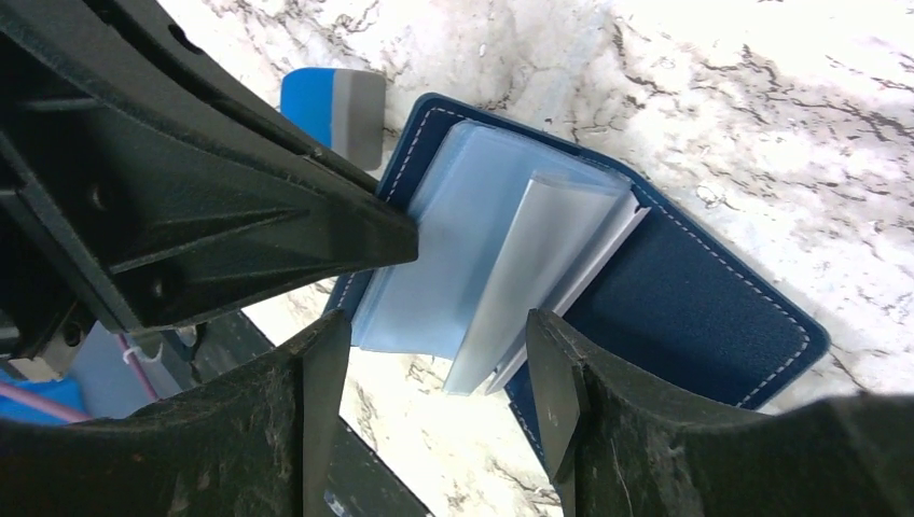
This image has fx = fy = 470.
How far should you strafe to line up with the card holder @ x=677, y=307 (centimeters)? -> That's 7.9 centimeters right.
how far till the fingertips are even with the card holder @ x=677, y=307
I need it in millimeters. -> 5 millimeters along the approach axis.
